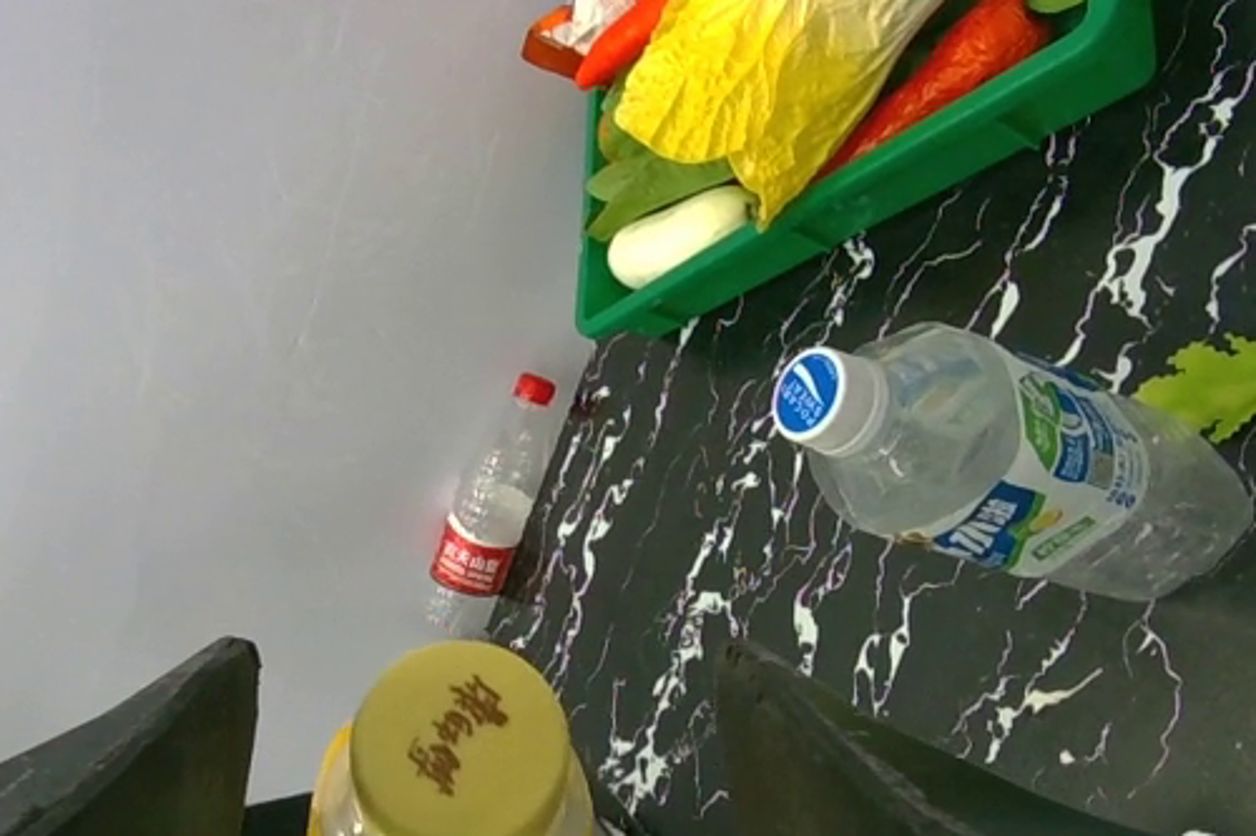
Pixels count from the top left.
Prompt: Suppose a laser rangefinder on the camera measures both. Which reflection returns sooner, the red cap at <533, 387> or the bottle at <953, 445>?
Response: the bottle

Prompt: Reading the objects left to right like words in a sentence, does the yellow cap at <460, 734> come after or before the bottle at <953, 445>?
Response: before

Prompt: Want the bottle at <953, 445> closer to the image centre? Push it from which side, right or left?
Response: right

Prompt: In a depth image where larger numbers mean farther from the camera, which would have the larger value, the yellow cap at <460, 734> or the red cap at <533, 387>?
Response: the red cap

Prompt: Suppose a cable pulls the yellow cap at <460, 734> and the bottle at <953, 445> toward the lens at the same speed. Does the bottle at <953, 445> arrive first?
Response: no

